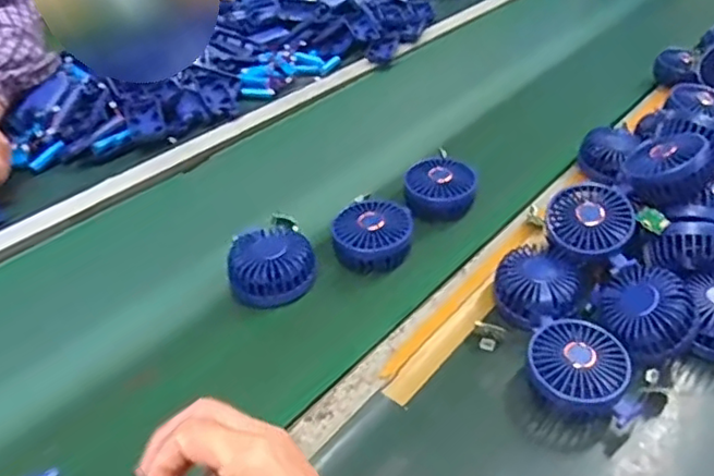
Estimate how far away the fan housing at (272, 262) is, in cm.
69.6
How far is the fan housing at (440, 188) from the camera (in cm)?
80.0
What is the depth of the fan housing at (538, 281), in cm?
67.4
